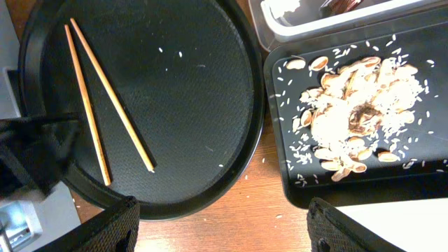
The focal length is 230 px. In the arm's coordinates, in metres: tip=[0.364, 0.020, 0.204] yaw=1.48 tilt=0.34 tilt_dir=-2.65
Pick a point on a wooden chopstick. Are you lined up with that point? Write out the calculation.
Wooden chopstick: at (106, 84)
Going straight down, the gripper lands at: (252, 131)
Error right in the picture ≈ -0.211 m
Error up in the picture ≈ 0.059 m
Picture right, in the arm's axes = (cos(yaw), sin(yaw)) = (cos(1.48), sin(1.48)) = (0.091, 0.996)
Picture up, in the arm's axes = (-sin(yaw), cos(yaw)) = (-0.996, 0.091)
Move = error right · picture right + error up · picture up = -0.211 · (0.091, 0.996) + 0.059 · (-0.996, 0.091) = (-0.078, -0.205) m
Target = tip + move = (0.364, 0.020) + (-0.078, -0.205) = (0.286, -0.185) m
Distance to move = √((-0.078)² + (-0.205)²) = 0.219 m
Lined up (within 0.02 m)? 0.219 ≥ 0.02, so no
